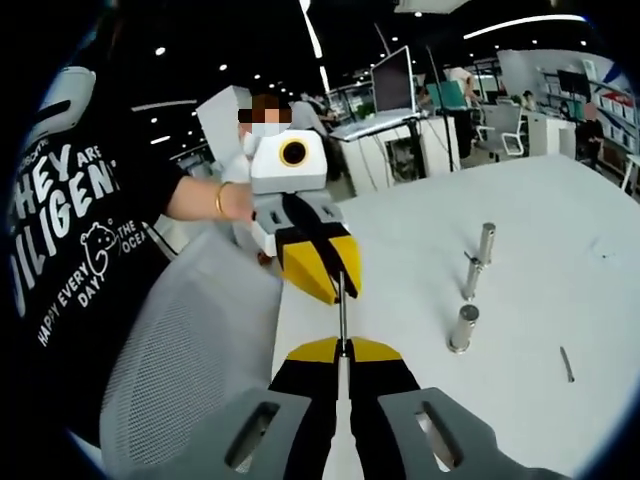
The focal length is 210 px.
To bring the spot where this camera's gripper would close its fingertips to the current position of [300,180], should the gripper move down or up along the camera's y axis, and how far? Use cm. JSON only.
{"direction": "up", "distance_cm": 12.4}

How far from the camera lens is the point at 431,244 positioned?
1.089 ft

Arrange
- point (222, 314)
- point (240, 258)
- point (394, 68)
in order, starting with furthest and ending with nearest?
point (394, 68)
point (240, 258)
point (222, 314)

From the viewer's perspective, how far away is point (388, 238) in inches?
15.09

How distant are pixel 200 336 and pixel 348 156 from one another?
2008 millimetres

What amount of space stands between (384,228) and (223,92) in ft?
14.745

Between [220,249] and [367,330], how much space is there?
25.3 centimetres

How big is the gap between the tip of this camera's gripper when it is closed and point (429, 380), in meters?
0.130

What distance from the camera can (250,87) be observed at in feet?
11.637

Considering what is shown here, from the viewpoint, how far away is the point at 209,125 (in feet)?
10.790

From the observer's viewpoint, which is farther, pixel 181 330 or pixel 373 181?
pixel 373 181

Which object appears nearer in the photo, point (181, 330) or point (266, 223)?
point (266, 223)

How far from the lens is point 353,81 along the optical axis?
3697 mm

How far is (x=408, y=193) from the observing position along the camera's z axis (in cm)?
50.3

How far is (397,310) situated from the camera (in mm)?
256

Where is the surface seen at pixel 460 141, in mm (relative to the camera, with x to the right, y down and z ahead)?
(1492, -1201, 1938)

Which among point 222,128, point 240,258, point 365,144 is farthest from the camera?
point 222,128

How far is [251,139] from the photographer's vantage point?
0.178 metres

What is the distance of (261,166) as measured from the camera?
17.6cm

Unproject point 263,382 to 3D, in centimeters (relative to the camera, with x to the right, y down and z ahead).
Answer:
(-11.0, 22.0, 27.1)

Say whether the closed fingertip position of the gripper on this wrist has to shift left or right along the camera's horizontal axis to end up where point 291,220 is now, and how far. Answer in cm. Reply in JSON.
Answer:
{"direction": "left", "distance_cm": 3.7}

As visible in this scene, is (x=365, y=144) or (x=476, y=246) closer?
(x=476, y=246)

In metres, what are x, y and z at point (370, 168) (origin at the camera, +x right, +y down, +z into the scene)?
(0.371, -0.747, 1.979)

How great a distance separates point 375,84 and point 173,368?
106.7cm

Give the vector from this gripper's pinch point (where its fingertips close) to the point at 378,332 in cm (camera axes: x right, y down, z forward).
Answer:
(5.1, 4.6, 11.2)

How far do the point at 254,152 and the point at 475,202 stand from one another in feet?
1.446

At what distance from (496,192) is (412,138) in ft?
1.605
